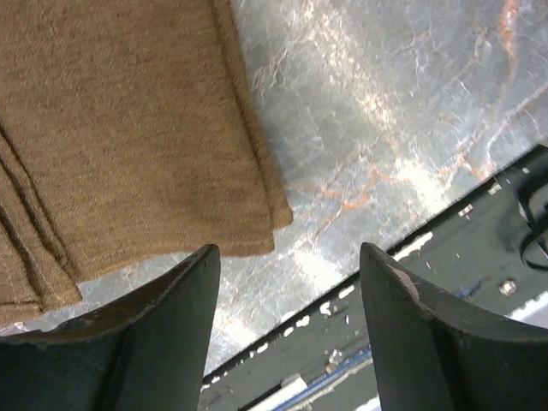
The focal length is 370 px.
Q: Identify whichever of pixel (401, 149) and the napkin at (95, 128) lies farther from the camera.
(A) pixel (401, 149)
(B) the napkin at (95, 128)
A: (A)
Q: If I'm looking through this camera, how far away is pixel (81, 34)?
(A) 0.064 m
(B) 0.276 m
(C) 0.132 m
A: (C)
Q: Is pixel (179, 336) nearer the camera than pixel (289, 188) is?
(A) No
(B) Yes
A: (B)
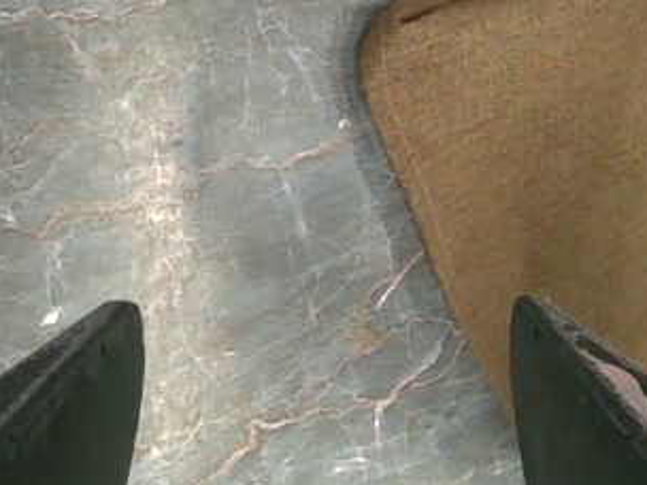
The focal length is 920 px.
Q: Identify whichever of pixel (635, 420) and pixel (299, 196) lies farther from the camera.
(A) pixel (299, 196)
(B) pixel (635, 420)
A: (A)
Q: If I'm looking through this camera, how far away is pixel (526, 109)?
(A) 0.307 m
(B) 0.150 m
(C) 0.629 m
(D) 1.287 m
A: (A)
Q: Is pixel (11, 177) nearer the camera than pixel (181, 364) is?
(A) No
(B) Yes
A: (B)
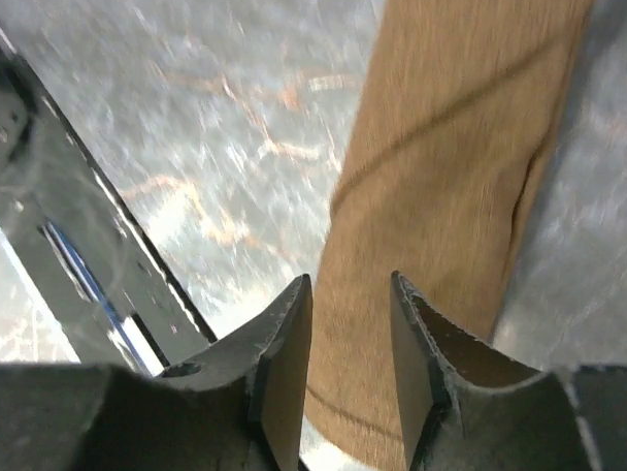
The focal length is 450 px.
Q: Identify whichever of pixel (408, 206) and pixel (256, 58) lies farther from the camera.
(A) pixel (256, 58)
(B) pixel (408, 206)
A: (A)
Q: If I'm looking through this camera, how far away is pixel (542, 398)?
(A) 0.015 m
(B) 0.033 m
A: (B)
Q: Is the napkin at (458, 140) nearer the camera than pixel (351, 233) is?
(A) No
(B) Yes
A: (B)
